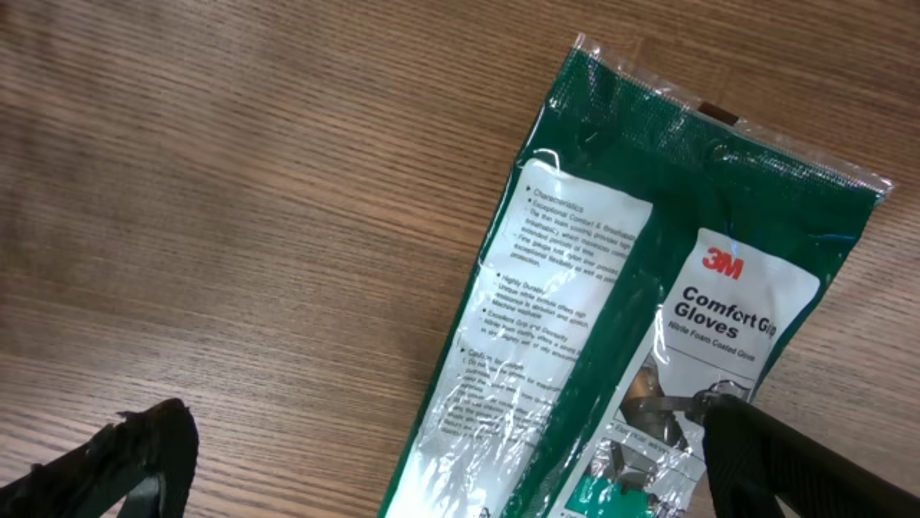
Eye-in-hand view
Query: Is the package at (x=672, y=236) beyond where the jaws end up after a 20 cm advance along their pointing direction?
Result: No
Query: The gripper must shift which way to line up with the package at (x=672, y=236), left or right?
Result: Right
